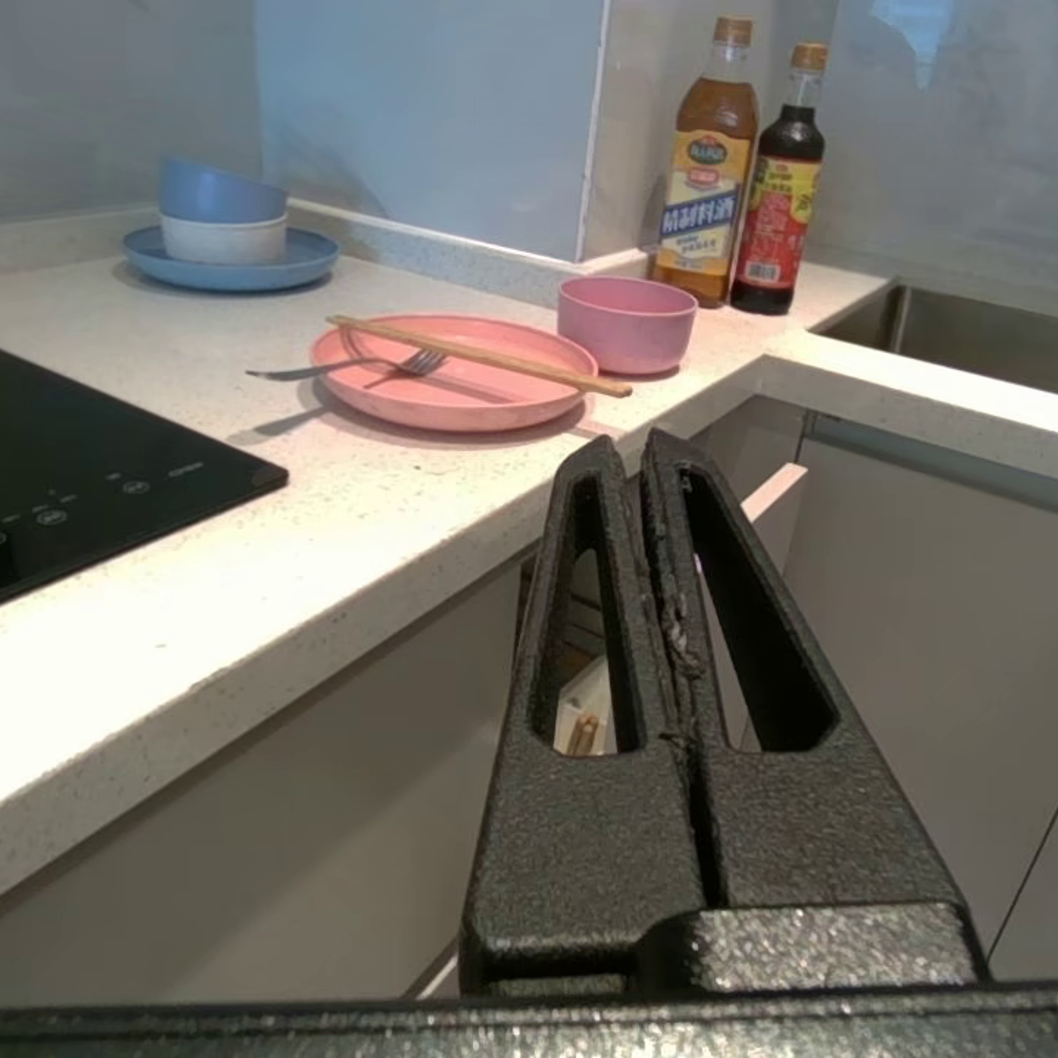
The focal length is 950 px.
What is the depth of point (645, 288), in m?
0.807
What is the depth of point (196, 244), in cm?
82.4
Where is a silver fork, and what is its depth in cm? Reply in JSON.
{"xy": [428, 357], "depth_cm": 70.5}
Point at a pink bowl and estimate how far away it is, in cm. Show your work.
Location: (625, 318)
Endpoints: (559, 319), (689, 332)
Span in pixels = sqrt((689 - 559)^2 + (332 - 319)^2) = 131 px
Actual span ≈ 10.3 cm
Depth = focal length * actual span / span in pixels = 950 * 10.3 / 131 = 74.7 cm
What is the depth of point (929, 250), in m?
1.290
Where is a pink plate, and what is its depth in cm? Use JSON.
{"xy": [507, 406], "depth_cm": 59.9}
